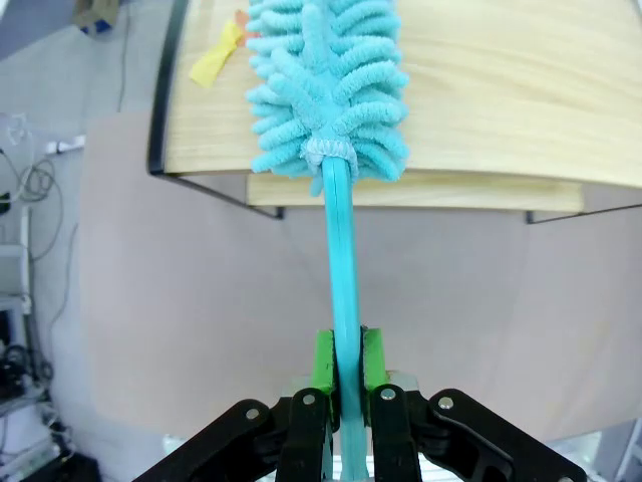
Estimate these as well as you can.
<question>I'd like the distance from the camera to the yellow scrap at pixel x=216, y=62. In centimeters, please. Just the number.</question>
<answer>20.9</answer>
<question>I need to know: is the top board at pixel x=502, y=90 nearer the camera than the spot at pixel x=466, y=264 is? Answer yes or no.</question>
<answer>yes</answer>
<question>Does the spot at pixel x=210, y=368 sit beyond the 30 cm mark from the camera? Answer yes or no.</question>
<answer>yes</answer>
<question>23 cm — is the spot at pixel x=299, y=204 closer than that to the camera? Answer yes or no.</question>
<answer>no</answer>
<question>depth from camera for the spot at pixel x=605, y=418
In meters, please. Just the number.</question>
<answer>0.506</answer>
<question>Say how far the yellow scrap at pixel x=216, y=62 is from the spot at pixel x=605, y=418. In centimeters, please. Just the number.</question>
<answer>83.0</answer>
